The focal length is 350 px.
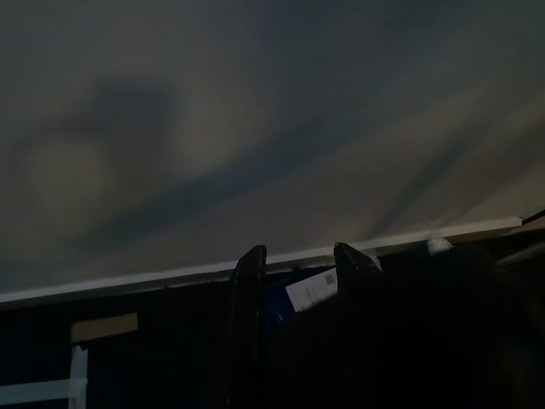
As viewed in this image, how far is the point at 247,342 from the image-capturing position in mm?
73

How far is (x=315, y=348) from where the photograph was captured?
0.240 ft

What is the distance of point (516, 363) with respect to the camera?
0.06m

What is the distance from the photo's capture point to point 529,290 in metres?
0.07

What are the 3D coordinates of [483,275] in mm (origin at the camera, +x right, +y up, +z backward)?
(42, -15, -71)

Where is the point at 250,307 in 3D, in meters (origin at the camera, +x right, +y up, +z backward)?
(-0.006, -0.025, -0.084)

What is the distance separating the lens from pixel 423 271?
0.08 m

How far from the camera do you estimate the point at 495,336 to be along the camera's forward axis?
6.1 centimetres

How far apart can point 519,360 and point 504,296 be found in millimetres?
12

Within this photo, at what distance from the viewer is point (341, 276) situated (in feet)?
0.42

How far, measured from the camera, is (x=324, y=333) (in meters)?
0.07

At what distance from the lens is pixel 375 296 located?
0.245ft

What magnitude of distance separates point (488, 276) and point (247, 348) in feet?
0.17

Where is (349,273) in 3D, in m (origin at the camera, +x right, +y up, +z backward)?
(0.022, -0.021, -0.102)

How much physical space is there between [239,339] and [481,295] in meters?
0.05
